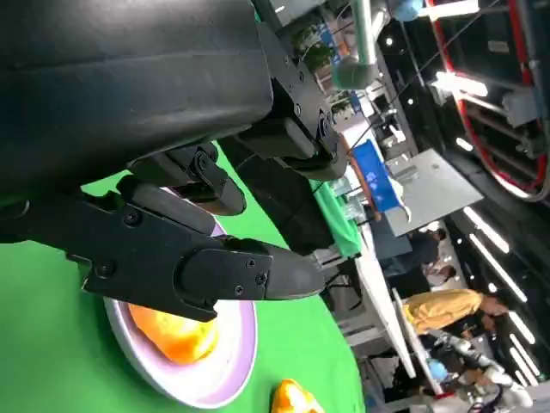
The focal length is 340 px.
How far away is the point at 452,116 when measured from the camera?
6.022m

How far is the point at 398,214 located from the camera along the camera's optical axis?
4.638 ft

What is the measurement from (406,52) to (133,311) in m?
6.524

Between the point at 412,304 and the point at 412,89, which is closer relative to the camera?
the point at 412,304

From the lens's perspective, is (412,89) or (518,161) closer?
(518,161)

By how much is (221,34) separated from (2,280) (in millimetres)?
195

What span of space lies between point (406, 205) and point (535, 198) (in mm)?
4566

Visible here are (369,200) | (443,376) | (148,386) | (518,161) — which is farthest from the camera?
(518,161)

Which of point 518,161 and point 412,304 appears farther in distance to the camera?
point 518,161

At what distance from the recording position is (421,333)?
2.683 m

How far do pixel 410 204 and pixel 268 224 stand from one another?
0.996 m

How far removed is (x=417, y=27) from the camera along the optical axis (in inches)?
215.42

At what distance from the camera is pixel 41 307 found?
0.197 m

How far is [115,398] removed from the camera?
0.213 metres

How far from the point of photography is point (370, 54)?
148.2 cm

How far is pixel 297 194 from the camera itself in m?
1.009

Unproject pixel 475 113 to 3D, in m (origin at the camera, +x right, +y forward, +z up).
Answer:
(3.135, 5.370, 1.520)

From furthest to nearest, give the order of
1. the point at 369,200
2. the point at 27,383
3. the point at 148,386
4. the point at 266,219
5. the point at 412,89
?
the point at 412,89
the point at 369,200
the point at 266,219
the point at 148,386
the point at 27,383

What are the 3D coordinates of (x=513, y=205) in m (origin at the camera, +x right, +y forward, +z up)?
(3.694, 5.297, 0.040)

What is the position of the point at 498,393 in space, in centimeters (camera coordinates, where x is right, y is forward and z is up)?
(131.6, 200.9, -112.1)

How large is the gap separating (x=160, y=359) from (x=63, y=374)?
75 mm

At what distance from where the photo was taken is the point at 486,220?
5553mm
